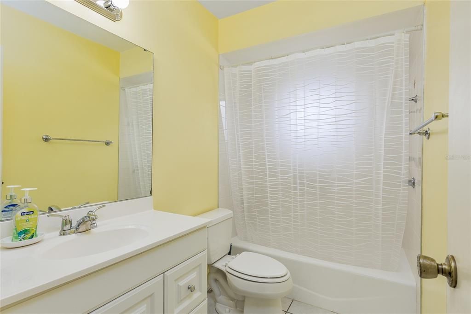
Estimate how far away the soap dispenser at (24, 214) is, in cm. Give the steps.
Edges: (27, 187), (24, 240)
Physical size: about 20.2 cm
Size in pixels = sqrt((27 - 24)^2 + (240 - 187)^2) = 53 px
Focal length: about 230 px
Depth = focal length * physical size / size in pixels = 230 * 20.2 / 53 = 87.7 cm
